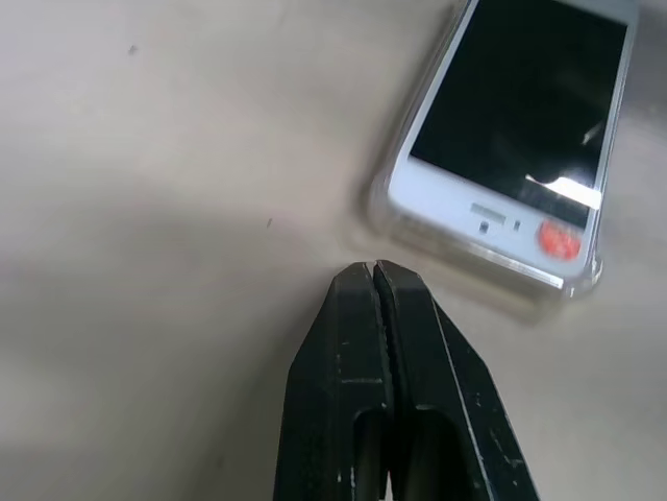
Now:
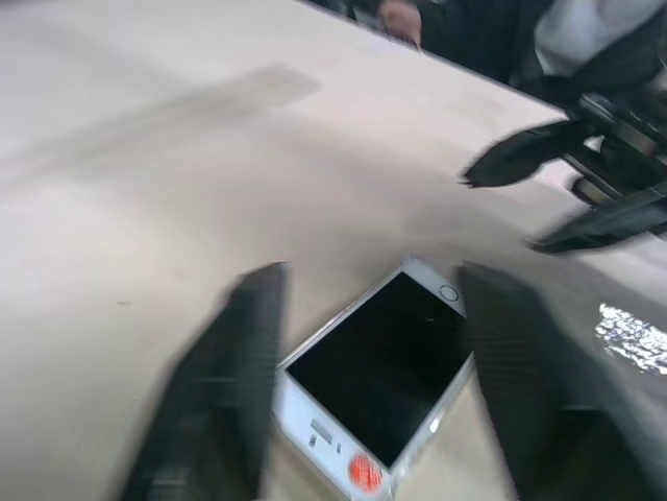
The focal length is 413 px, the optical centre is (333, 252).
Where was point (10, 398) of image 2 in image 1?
[11, 165]
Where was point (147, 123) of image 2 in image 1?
out of view
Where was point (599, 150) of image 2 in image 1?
out of view
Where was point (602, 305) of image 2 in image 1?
out of view
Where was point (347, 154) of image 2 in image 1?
out of view
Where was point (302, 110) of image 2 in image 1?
out of view
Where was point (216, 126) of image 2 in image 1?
out of view
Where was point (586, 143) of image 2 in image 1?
out of view
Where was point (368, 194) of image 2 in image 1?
out of view
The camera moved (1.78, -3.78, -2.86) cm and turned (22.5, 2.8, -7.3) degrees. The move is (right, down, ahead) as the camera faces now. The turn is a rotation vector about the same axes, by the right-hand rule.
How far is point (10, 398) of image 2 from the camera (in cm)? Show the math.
Match in image 1: (11, 165)
Lens distortion: too large to triangulate
Estimated depth: about 12.6 cm
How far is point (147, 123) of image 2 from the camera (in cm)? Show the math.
Match in image 1: out of view, so can't triangulate
Estimated depth: about 26.8 cm
